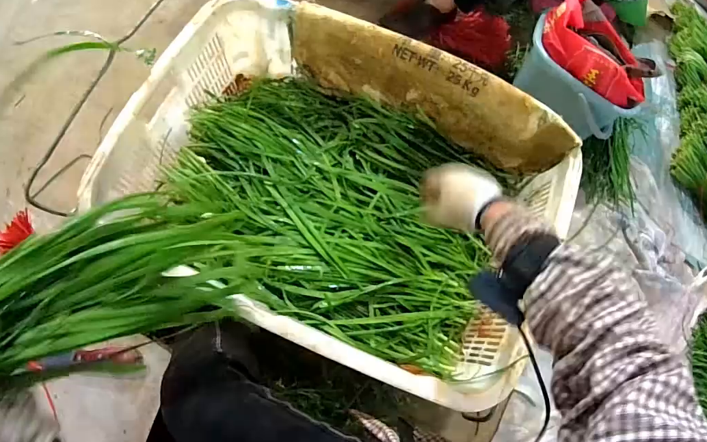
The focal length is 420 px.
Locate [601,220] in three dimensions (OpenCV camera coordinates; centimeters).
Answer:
(66.1, -1.6, 98.4)

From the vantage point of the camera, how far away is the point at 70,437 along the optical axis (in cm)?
47.3

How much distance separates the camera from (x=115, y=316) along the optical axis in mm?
258

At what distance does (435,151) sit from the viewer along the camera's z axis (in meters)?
0.772

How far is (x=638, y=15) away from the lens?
966mm

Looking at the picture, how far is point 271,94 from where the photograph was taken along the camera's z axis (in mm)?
811

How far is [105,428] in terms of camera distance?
48.3 centimetres

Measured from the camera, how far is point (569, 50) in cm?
73.6

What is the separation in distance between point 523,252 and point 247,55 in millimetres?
668

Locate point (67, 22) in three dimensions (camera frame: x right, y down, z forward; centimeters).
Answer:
(-95.8, -70.0, 105.2)

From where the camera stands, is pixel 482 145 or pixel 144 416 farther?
pixel 482 145

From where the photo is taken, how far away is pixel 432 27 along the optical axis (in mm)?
1057

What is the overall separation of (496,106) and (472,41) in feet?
1.736

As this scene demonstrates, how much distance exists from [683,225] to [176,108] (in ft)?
4.537

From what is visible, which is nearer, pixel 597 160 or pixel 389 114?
pixel 389 114

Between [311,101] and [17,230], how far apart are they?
23.05 inches

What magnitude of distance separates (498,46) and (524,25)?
0.633ft

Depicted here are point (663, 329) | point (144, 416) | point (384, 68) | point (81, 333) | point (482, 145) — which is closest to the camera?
point (81, 333)

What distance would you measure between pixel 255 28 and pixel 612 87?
2.447 ft

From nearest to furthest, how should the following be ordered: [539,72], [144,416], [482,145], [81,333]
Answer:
[81,333] → [144,416] → [482,145] → [539,72]

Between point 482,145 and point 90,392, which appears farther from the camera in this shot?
point 482,145

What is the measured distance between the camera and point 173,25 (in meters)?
1.090

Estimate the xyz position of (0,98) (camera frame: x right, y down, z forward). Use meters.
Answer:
(-1.137, -0.435, 0.954)
